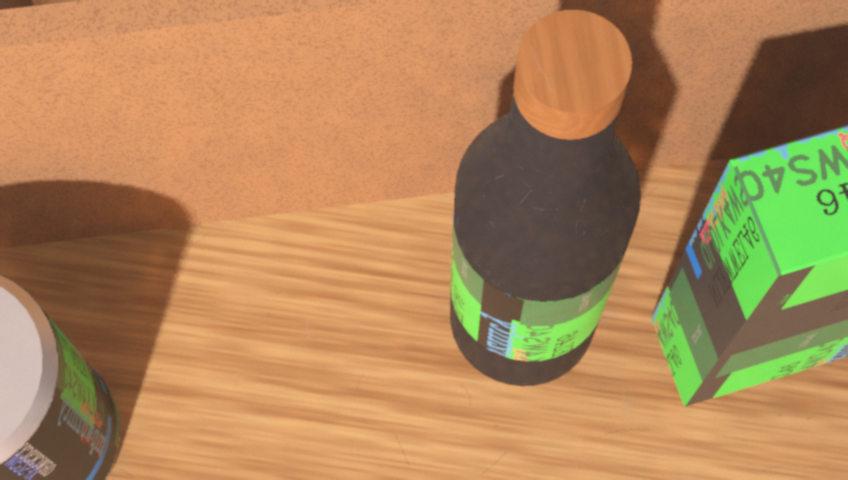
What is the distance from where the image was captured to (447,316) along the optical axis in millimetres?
597

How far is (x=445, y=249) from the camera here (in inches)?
23.89

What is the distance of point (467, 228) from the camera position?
18.14 inches

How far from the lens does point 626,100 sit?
0.55 metres

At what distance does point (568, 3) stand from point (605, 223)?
77mm

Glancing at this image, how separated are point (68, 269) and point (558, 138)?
0.28m

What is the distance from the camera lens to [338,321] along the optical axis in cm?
59.7

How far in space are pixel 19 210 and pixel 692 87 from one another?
266 mm

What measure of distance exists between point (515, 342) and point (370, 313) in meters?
0.09

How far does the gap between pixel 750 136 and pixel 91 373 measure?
0.923 ft

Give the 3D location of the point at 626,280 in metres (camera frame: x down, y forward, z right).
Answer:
(0.017, 0.602, 0.084)

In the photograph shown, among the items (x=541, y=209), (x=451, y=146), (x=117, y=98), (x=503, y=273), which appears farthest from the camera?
(x=451, y=146)

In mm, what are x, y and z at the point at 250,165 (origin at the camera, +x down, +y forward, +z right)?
(-29, 561, -67)

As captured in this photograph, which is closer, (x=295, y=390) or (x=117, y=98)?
(x=117, y=98)

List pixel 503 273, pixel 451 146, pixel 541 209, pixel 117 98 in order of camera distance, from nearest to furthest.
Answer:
1. pixel 541 209
2. pixel 503 273
3. pixel 117 98
4. pixel 451 146

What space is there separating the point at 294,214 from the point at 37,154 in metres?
0.12

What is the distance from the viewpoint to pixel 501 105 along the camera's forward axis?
0.54 metres

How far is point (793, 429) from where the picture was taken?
580 mm

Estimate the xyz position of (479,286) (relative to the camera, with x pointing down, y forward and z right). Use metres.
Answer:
(0.016, 0.491, 0.019)

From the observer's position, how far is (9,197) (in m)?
0.56

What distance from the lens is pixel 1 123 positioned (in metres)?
0.50

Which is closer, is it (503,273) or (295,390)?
(503,273)

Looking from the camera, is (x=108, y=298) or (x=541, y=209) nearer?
(x=541, y=209)
